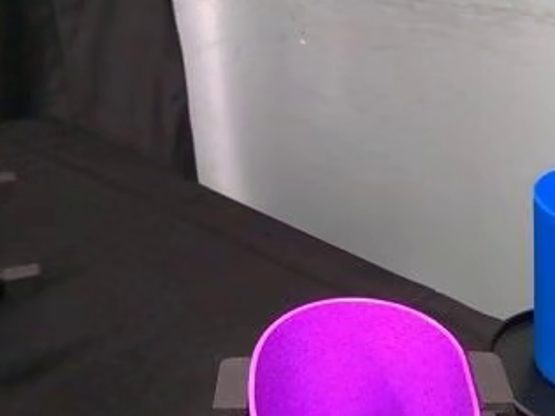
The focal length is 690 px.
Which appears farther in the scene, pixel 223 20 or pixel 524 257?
pixel 223 20

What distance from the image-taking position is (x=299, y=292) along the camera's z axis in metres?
0.52

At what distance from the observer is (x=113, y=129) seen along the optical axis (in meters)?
0.97

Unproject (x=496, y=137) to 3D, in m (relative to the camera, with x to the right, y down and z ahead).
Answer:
(0.244, -0.078, 0.758)

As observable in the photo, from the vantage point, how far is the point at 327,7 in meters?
0.86

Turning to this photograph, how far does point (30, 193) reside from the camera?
2.222 feet

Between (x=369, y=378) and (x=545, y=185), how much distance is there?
0.491 feet

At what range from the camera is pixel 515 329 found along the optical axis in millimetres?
322

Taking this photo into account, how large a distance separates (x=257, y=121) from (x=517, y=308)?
454 mm

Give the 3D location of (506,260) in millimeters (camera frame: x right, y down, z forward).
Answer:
(271, 62, 812)

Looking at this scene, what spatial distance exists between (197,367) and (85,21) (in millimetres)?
608

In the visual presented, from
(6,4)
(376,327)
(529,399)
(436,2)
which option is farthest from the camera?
(6,4)

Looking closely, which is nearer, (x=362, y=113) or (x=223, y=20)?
(x=362, y=113)

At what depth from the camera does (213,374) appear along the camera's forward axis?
1.461ft

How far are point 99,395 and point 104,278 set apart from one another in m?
0.13

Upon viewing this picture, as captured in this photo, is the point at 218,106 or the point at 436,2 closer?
the point at 436,2

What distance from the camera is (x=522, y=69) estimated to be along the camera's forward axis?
0.70 meters

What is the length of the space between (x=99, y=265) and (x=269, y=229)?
0.471 ft

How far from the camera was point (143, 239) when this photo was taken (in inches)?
23.45

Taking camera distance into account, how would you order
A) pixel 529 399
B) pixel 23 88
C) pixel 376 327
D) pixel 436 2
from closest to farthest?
pixel 376 327, pixel 529 399, pixel 436 2, pixel 23 88

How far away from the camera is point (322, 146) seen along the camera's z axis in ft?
3.14

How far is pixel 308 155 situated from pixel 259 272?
46.0 centimetres

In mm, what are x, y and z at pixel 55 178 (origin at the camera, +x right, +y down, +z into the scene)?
(-224, -31, 708)
